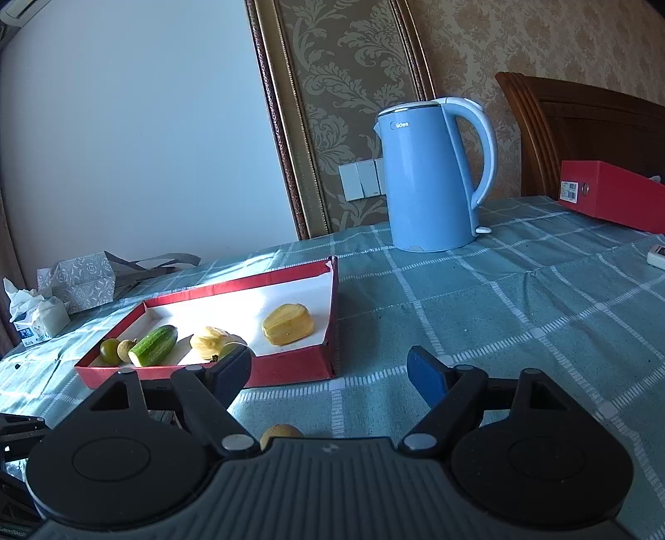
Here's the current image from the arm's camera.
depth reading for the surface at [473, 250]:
43.0 centimeters.
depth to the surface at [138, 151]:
73.9 centimeters.
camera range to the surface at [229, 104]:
69.4 centimeters.
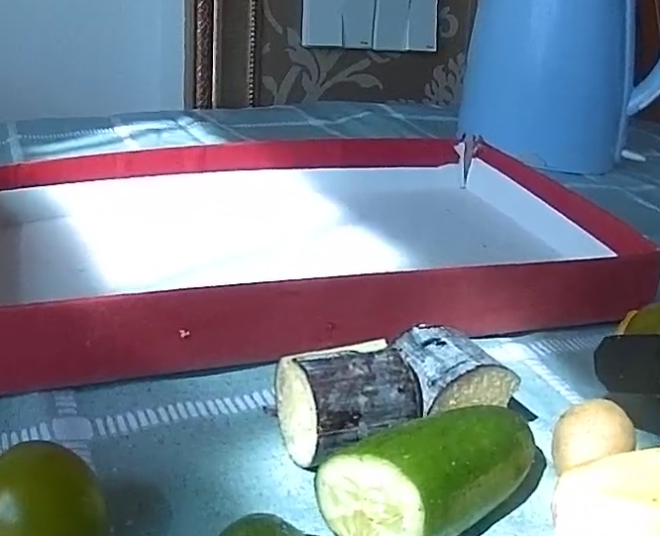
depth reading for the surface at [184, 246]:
36.0 centimeters.
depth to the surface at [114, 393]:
24.3 centimeters.
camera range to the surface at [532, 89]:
60.2 centimeters.
